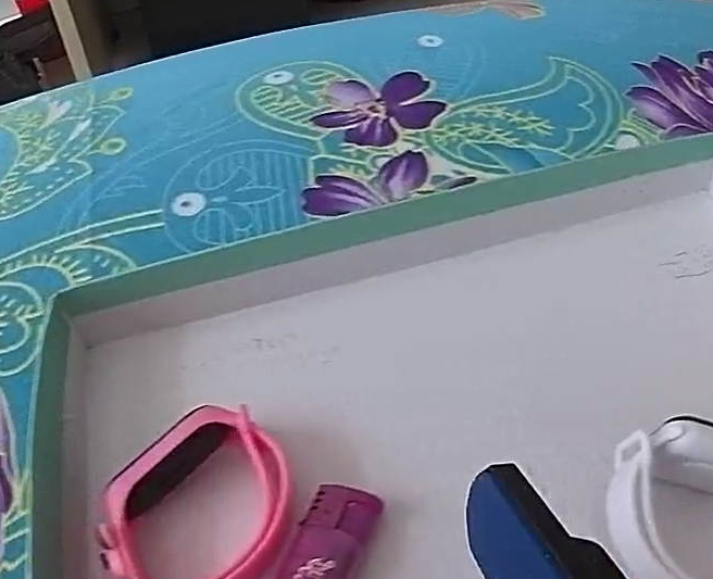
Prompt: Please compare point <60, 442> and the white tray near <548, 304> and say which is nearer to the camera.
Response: Point <60, 442>

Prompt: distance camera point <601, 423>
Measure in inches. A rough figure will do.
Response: 8 in

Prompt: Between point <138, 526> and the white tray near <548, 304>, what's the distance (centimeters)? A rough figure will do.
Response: 16 cm

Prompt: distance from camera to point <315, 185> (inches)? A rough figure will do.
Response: 12 in

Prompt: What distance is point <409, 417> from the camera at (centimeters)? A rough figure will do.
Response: 21 cm

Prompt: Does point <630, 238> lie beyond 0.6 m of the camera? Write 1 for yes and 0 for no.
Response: 0

